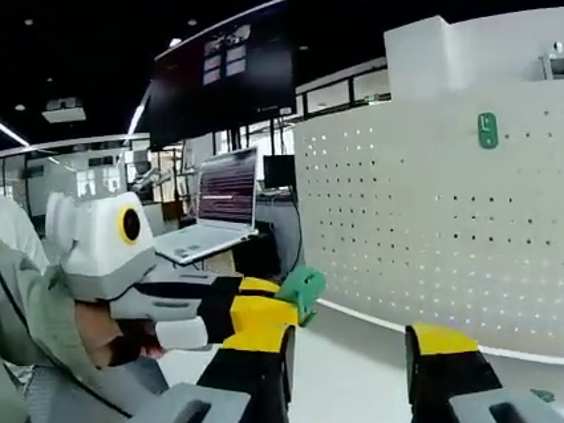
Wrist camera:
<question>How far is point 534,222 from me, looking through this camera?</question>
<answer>226 mm.</answer>
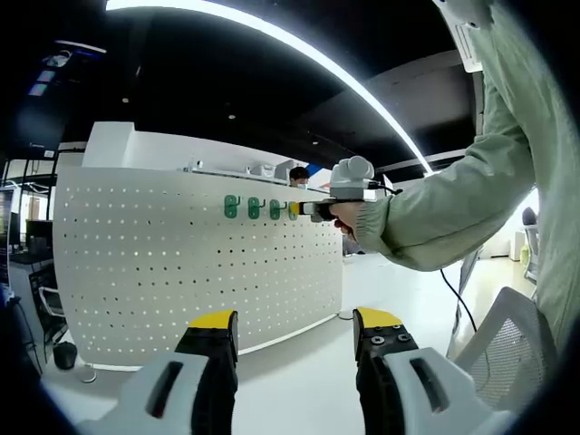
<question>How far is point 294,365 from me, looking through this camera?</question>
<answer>298 mm.</answer>
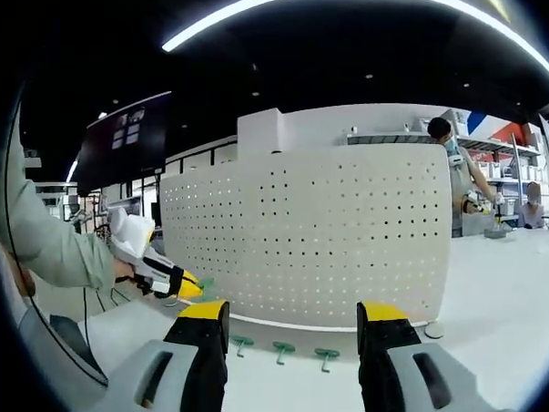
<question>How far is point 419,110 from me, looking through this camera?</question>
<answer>2122 mm.</answer>
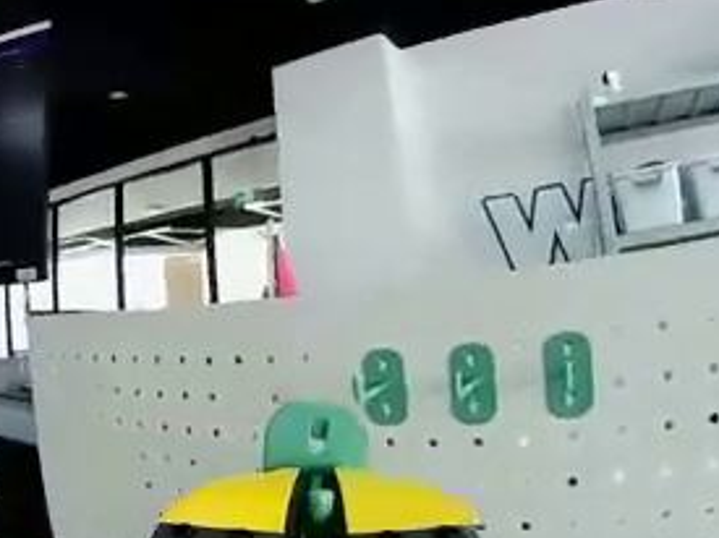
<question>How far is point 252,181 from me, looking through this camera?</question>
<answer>4044 mm.</answer>
